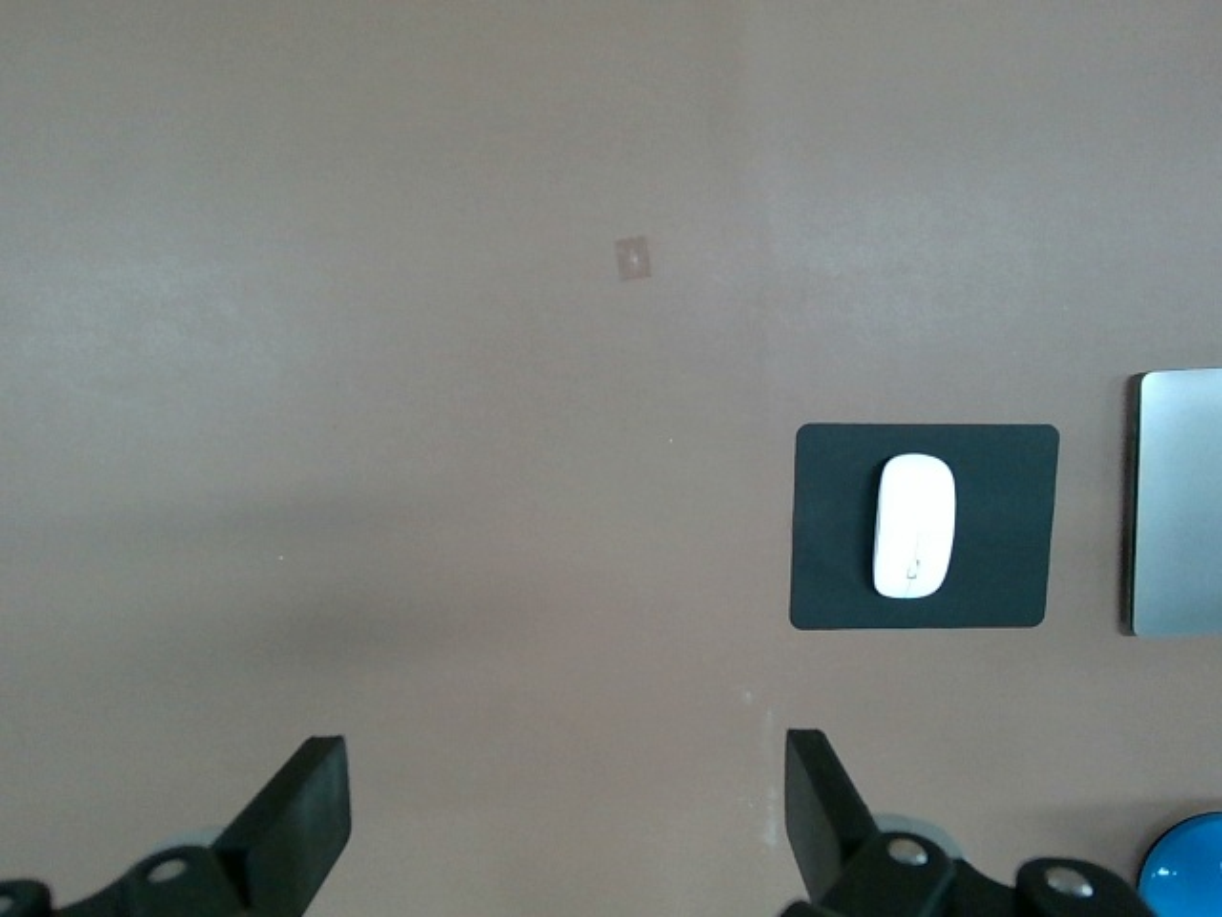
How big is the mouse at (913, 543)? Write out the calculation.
Physical span: about 11.5 cm
Opposite edges: (909, 599), (920, 452)
Apparent span = sqrt((920 - 909)^2 + (599 - 452)^2) = 147 px
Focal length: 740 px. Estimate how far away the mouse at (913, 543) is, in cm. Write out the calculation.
Depth = focal length * physical span / apparent span = 740 * 11.5 / 147 = 57.9 cm
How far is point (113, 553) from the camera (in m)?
0.558
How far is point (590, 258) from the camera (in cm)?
54.0
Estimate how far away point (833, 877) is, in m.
0.113
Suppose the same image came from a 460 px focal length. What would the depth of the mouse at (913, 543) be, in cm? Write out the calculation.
Depth = focal length * physical span / apparent span = 460 * 11.5 / 147 = 36.0 cm
